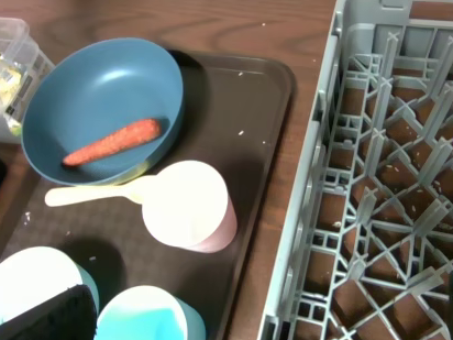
With the gripper at the image centre, which of its sides is more likely to bump the dark blue plate near (114, 86), right or left?
=> left
Does a rightward nudge carry the dark blue plate near (114, 86) away from the centre or toward the centre of the image?
=> toward the centre
If the carrot near (141, 131) is the target, which direction of camera turn would worsen the aim, left or right?
=> right
